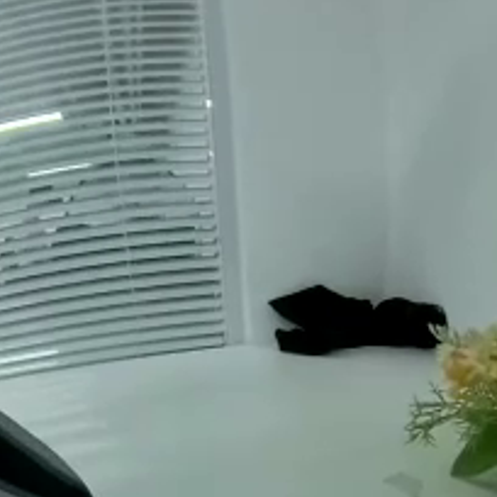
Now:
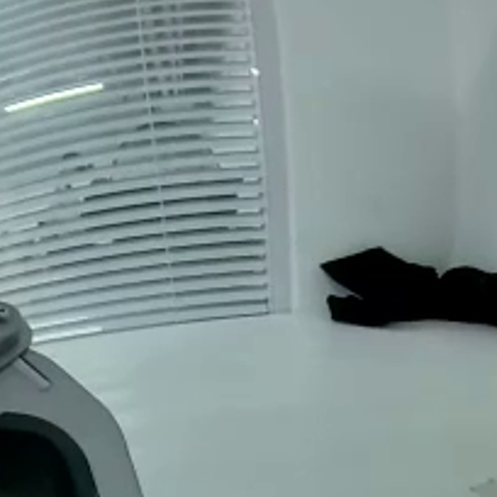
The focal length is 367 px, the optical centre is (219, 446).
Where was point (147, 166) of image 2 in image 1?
[109, 199]
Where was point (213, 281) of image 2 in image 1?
[171, 312]
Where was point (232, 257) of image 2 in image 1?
[190, 291]
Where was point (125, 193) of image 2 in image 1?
[89, 226]
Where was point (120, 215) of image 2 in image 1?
[85, 245]
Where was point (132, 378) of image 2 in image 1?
[103, 402]
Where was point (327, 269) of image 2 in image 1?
[275, 305]
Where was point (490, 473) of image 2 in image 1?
[402, 472]
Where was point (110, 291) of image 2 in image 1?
[76, 320]
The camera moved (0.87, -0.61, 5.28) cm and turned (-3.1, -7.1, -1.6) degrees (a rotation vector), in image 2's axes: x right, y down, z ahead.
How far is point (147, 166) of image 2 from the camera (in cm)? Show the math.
In image 1: (109, 199)
Lens distortion: too large to triangulate
Estimated depth ≈ 44.2 cm
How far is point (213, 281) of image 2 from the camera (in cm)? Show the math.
In image 1: (171, 312)
Lens distortion: too large to triangulate
Estimated depth ≈ 53.1 cm
